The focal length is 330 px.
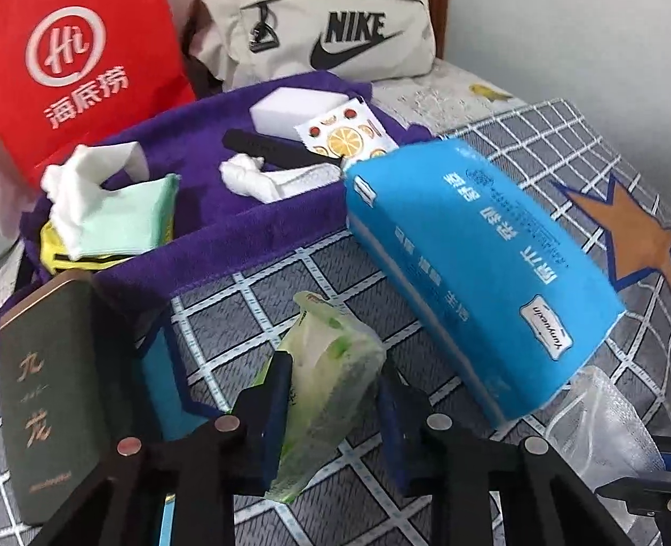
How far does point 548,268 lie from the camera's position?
0.423 feet

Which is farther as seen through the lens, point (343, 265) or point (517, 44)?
point (517, 44)

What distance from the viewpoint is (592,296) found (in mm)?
121

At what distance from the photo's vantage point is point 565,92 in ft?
1.333

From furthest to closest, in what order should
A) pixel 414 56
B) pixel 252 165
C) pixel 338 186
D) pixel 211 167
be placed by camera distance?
pixel 414 56
pixel 211 167
pixel 252 165
pixel 338 186

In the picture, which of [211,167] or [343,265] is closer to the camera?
[343,265]

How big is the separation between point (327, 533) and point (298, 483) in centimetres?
4.2

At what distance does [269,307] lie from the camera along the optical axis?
0.620ft

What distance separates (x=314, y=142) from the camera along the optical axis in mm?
246

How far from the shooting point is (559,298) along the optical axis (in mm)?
121

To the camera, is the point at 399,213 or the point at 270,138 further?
the point at 270,138

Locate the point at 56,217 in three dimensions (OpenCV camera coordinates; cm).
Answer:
(-19.2, -3.9, 16.3)

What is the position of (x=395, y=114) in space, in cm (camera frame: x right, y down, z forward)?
(6.6, -17.2, 32.3)

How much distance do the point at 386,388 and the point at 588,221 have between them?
0.869 ft

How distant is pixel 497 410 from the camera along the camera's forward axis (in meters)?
0.130

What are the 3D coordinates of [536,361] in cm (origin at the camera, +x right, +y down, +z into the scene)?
(8.0, 3.5, 10.9)

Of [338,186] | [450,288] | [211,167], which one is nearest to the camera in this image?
[450,288]

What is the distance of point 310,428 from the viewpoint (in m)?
0.099

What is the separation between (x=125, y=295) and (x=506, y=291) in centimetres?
20.2

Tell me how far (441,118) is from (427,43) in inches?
6.68

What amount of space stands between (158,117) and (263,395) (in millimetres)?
321

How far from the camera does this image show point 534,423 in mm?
140
